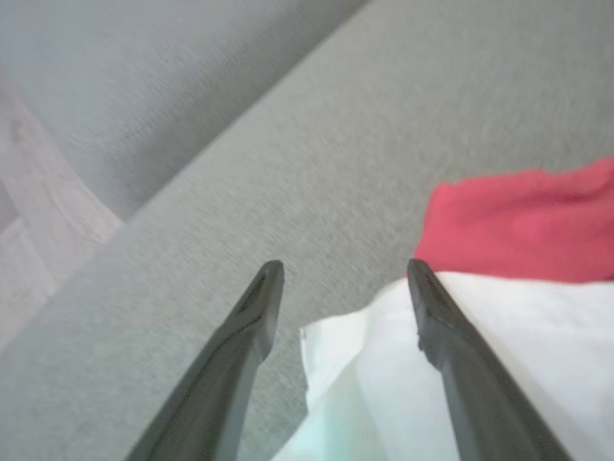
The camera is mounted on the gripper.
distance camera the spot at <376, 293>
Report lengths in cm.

13.9 cm

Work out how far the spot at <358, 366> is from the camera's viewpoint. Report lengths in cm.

12.2 cm

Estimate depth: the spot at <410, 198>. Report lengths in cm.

15.7 cm

